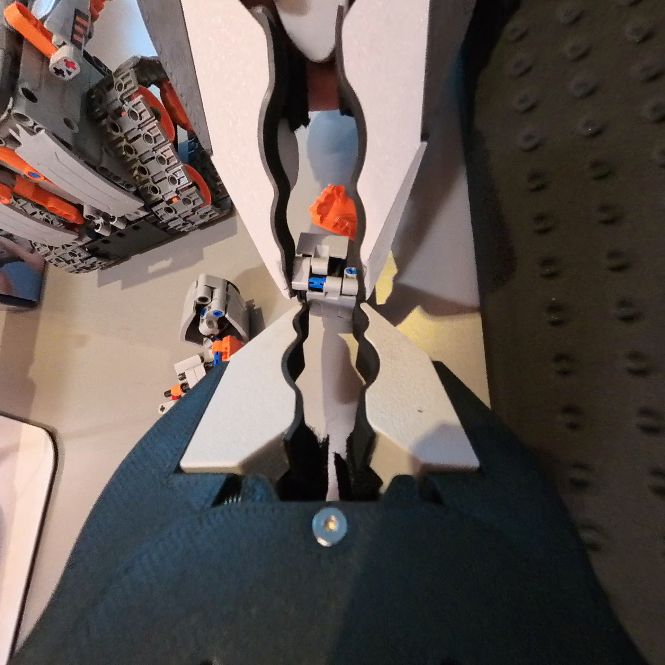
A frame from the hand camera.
**Distance of the white board at [21, 522] from the lens? Reply in plain English.**
The white board at [21, 522] sits about 0.235 metres away.

**Between the black dimpled mat at [575, 251] and the pale table at [90, 360], which is nearer the lens? Reply in plain English.**
The black dimpled mat is the nearer one.

**In the actual world, the spot at [162, 157] is how far from the pale table at [90, 360]? Reply in plain English.**
That's roughly 0.187 metres.

**What's the distance to the tracked brick vehicle at [108, 144] from the camera position? Reply in plain English.**
Maybe 0.174 metres.

**How far apart, point to point, are the black dimpled mat at [575, 251] and the tracked brick vehicle at [108, 144]? Reply in plain English.**
About 0.265 metres.

**Which one is deeper in the image, the spot at [210, 466] or the spot at [607, 241]? Reply in plain English.**
The more distant is the spot at [607, 241].

